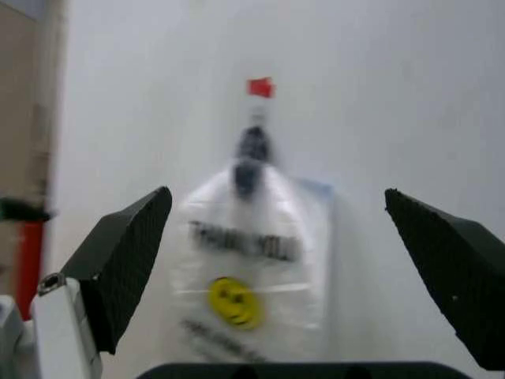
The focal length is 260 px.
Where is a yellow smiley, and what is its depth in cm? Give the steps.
Pixel: (233, 302)
Endpoints: (213, 281), (257, 325)
Size in pixels = sqrt((257 - 213)^2 + (325 - 281)^2) = 62 px
Actual size: about 11.3 cm
Distance from the camera = focal length * actual size / size in pixels = 260 * 11.3 / 62 = 47.4 cm
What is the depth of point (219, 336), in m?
0.471
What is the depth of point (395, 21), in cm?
41.8
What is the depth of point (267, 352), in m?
0.406
